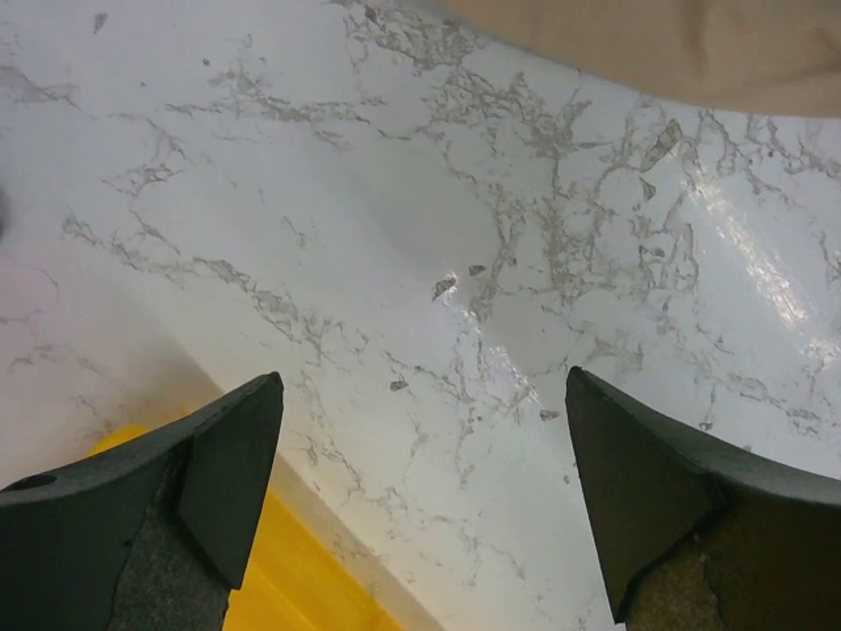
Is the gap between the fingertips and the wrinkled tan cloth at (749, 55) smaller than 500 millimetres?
Yes
